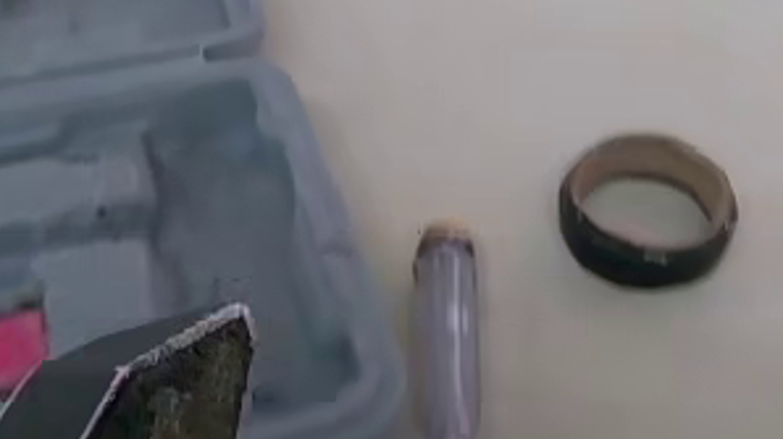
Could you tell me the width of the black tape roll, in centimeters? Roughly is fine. about 4 cm
